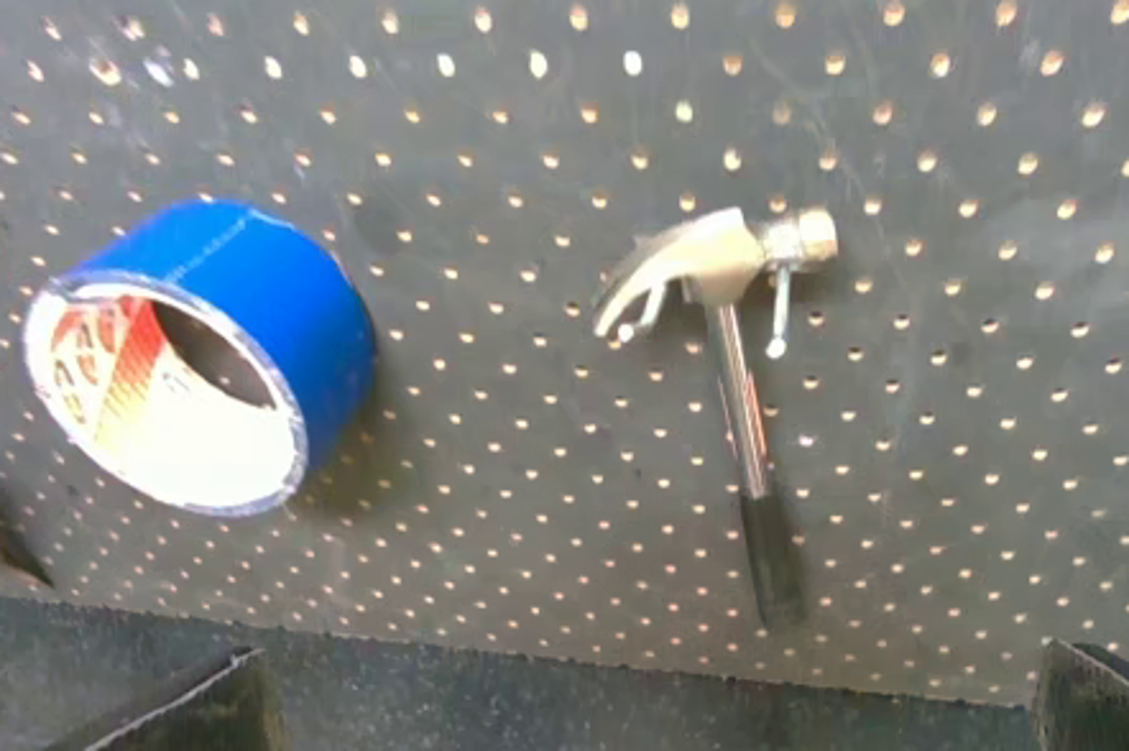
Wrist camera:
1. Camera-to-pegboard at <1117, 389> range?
25.5cm
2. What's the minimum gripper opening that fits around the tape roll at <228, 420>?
10.2cm
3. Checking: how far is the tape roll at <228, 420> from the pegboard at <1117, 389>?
30.1cm
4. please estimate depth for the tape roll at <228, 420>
30.4cm
